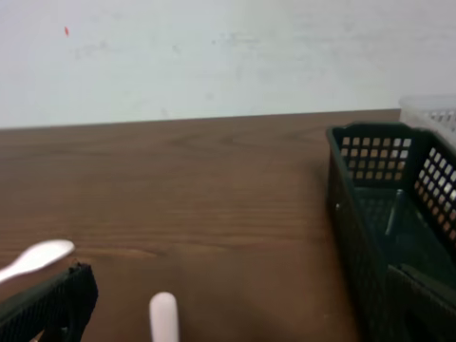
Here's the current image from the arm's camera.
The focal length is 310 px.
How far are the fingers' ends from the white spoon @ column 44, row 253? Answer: 0.297 metres
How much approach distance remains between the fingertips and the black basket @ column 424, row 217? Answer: 0.223 metres
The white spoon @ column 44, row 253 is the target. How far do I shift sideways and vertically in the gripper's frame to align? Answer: 0.195 metres to the left, 0.141 metres down
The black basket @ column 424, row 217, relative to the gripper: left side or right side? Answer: Right
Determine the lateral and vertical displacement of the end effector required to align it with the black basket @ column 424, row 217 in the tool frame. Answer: 0.218 metres to the right, 0.130 metres down
